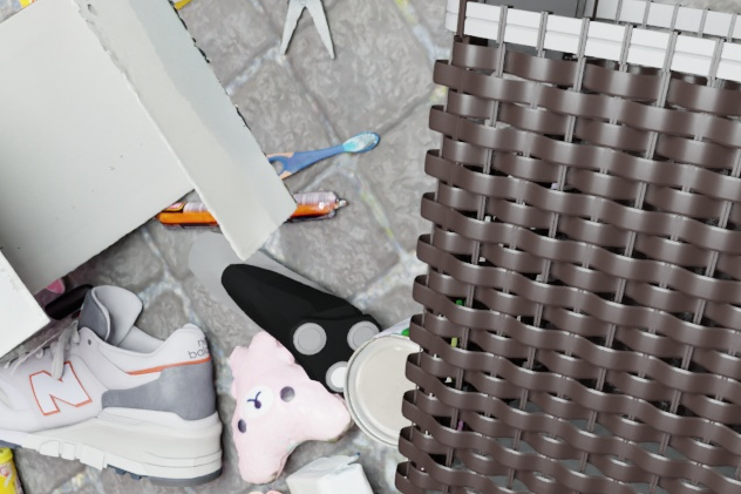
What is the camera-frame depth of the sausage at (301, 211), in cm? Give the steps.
Edge pixels: (157, 218), (347, 202)
Actual size parallel to the image plane: about 13.1 cm
Size in pixels = sqrt((347 - 157)^2 + (218 - 202)^2) = 191 px
Focal length: about 1080 px
Distance from the camera = focal length * actual size / size in pixels = 1080 * 13.1 / 191 = 74.1 cm
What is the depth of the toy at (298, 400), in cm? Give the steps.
Edge pixels: (260, 331), (330, 441)
Actual size parallel to the image plane: about 8.9 cm
Size in pixels = sqrt((330 - 260)^2 + (441 - 331)^2) = 130 px
Distance from the camera = focal length * actual size / size in pixels = 1080 * 8.9 / 130 = 73.9 cm
